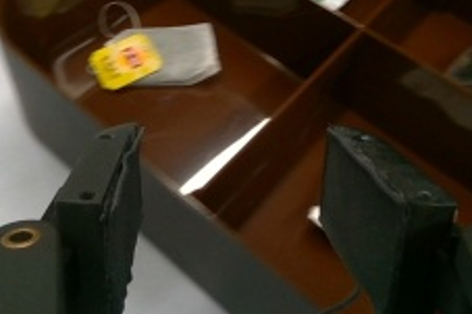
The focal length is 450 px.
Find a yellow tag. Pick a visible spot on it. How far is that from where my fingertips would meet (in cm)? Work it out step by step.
Where the fingertips would meet: pixel (232, 165), depth ≈ 11.4 cm
Yellow tag: pixel (127, 59), depth ≈ 23.5 cm
Ahead = object depth − fingertip depth = 23.5 − 11.4 = 12.1 cm
Right of the fingertips ≈ -4.4 cm
Down from the fingertips ≈ -4.7 cm
Total distance = √(ahead² + right² + down²) = √(12.1² + (-4.4)² + (-4.7)²) = 13.7 cm
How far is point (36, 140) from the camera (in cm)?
21.5
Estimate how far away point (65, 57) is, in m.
0.240
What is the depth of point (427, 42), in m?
0.277
